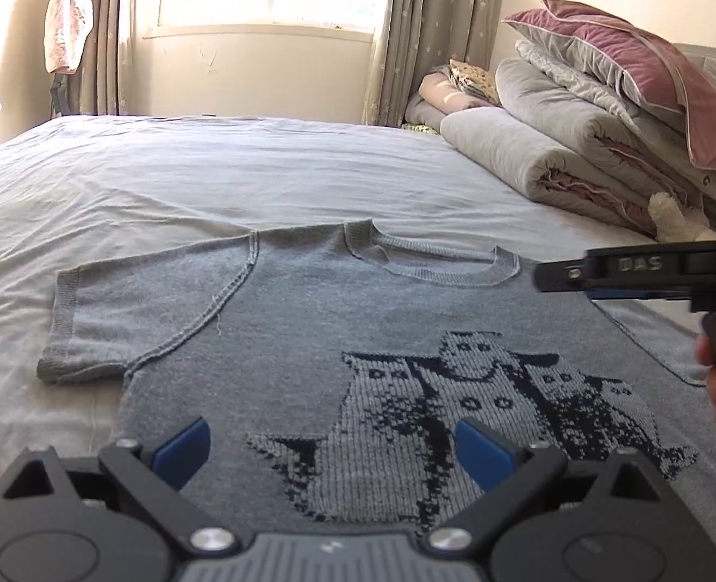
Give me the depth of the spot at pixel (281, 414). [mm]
198 mm

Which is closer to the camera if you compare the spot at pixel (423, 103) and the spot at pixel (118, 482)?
the spot at pixel (118, 482)

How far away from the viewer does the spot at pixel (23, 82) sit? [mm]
1384 mm

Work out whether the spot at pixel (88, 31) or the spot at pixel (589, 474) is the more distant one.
the spot at pixel (88, 31)

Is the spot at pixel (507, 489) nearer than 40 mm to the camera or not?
no

